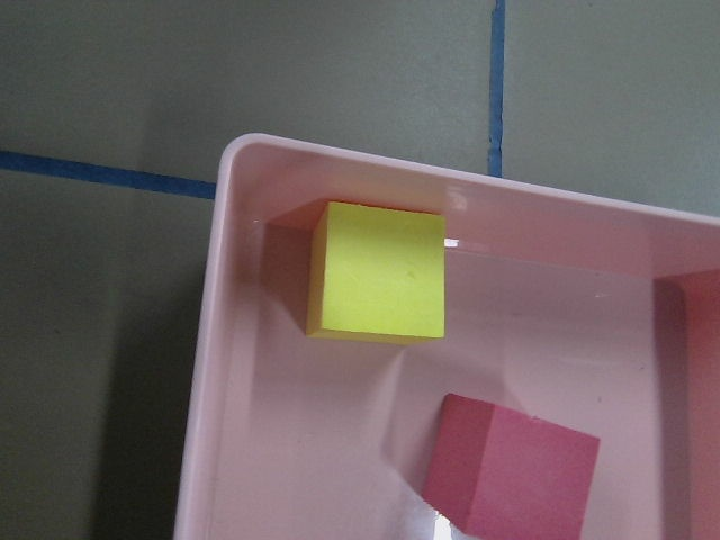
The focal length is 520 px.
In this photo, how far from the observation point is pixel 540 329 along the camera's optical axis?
0.338 meters

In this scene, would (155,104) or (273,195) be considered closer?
(273,195)

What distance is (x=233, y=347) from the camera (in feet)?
0.960

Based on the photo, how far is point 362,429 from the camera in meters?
0.302

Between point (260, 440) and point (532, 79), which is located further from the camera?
point (532, 79)

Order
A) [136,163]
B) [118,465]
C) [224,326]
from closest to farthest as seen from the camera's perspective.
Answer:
1. [224,326]
2. [118,465]
3. [136,163]

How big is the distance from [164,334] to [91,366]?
40 millimetres

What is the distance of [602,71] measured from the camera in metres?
0.384

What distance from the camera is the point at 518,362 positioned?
331 mm

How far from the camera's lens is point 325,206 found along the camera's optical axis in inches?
10.62

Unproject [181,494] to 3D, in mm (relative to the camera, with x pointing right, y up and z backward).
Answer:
(-63, -78, -183)

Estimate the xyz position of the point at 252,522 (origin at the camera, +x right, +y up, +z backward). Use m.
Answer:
(-0.058, -0.134, -0.281)

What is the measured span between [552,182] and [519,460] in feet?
0.634

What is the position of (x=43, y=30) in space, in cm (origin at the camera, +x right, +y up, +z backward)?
(-18.1, 13.8, -29.7)

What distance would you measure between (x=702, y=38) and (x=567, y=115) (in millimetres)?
151

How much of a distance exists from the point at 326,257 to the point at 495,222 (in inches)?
3.70

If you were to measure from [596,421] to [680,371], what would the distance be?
0.075 metres

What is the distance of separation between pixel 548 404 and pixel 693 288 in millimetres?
138

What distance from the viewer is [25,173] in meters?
0.284

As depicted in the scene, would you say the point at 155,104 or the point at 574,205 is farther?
the point at 155,104

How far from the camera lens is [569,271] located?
1.147ft

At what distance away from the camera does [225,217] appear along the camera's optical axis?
0.687 feet

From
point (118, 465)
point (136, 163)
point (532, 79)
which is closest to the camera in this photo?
point (118, 465)
